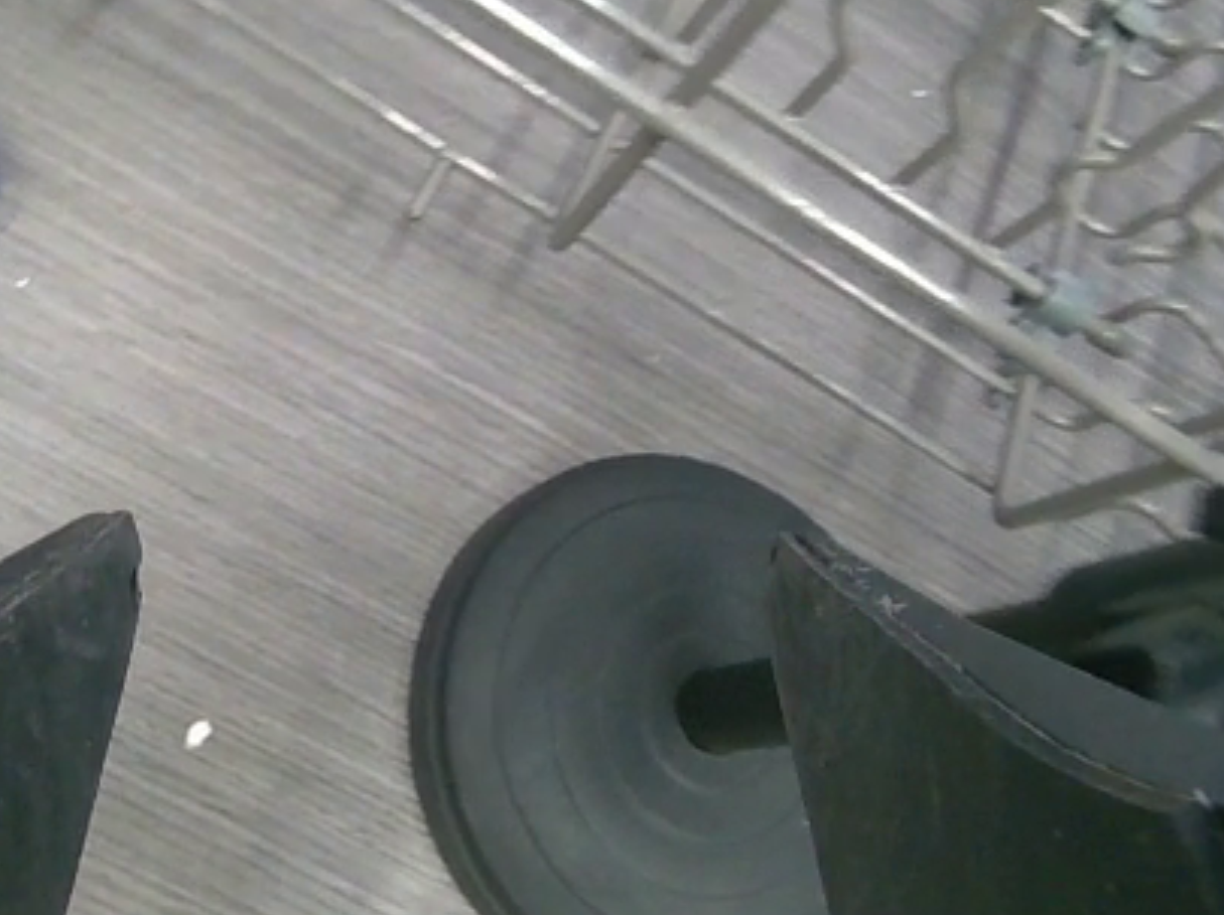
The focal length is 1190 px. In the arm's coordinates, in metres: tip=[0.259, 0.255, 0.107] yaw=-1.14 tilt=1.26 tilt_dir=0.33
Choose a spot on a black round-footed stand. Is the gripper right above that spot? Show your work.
Black round-footed stand: pixel (630, 738)
Spot straight below the gripper: (317, 673)
Error right in the picture ~ 0.067 m
Error up in the picture ~ -0.010 m
Picture right, in the arm's axes = (cos(yaw), sin(yaw)) = (cos(-1.14), sin(-1.14)) = (0.418, -0.909)
Picture up, in the arm's axes = (-sin(yaw), cos(yaw)) = (0.909, 0.418)
Move = error right * picture right + error up * picture up = 0.067 * (0.418, -0.909) + (-0.010) * (0.909, 0.418) = (0.019, -0.065) m
Target = tip + move = (0.259, 0.255) + (0.019, -0.065) = (0.278, 0.190) m
Distance to move = sqrt(0.019**2 + (-0.065)**2) = 0.068 m
Lined up (within 0.02 m)? 0.068 >= 0.02, so no
